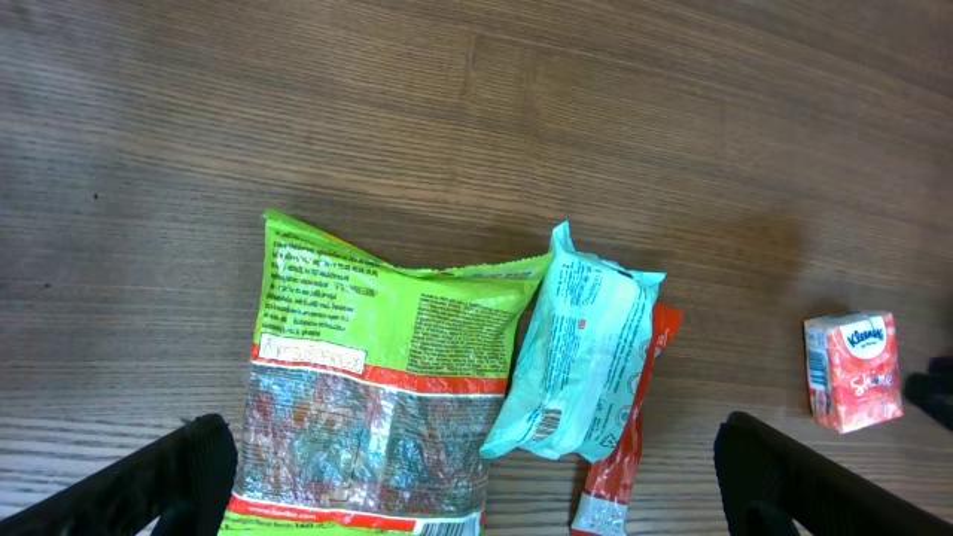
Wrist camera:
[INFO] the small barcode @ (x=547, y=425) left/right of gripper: right
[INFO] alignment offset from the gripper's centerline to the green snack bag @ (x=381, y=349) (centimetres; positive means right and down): (-4.5, 6.3)
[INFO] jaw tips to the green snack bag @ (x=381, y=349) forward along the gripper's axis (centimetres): 11.9
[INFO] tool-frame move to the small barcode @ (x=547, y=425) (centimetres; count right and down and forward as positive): (3.5, 10.7, 11.5)
